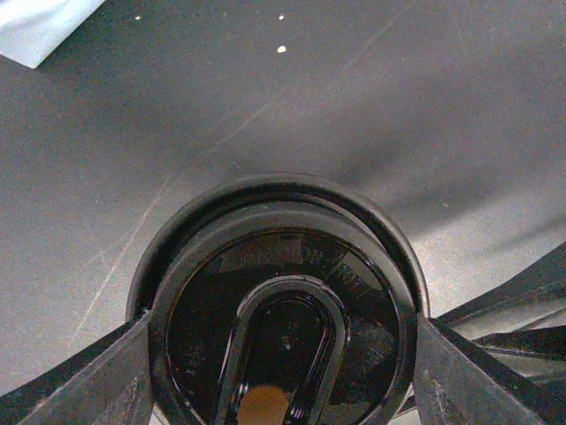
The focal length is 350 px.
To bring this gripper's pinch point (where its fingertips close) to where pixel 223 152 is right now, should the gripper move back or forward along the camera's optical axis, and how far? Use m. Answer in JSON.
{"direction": "forward", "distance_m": 0.106}

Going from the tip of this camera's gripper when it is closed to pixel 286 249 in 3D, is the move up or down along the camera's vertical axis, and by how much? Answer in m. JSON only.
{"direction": "up", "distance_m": 0.024}

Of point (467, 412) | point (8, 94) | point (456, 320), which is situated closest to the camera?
point (467, 412)

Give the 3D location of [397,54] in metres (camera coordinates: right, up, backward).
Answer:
(0.068, 0.096, -0.207)

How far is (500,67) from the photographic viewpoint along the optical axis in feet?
0.706

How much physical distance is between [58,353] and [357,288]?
0.661 feet

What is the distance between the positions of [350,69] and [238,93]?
6.8cm

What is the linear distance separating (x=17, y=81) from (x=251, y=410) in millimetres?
206

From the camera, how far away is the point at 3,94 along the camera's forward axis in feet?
0.607

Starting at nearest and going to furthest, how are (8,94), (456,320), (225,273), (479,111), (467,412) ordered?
1. (467,412)
2. (225,273)
3. (456,320)
4. (8,94)
5. (479,111)

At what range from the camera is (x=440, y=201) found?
0.724ft

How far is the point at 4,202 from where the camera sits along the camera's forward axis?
7.54 inches

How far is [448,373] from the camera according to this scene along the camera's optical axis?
0.069 metres

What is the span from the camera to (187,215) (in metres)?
0.096

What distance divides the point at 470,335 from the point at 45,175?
222mm

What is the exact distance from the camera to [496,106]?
21.8 centimetres

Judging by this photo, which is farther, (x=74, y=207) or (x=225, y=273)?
(x=74, y=207)

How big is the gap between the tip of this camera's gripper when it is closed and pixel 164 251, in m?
0.041

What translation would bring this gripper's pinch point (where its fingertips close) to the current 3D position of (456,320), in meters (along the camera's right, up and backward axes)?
(0.062, -0.005, -0.029)

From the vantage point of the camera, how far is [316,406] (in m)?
0.091

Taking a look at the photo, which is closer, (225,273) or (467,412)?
(467,412)

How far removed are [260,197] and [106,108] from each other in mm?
143

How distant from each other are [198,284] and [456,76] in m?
0.207

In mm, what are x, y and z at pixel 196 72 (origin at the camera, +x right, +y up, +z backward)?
(-49, 81, -195)

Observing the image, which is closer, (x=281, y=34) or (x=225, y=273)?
(x=225, y=273)

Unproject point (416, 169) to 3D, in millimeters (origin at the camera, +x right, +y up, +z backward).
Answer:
(82, 28, -217)

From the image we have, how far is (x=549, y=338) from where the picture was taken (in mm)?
128
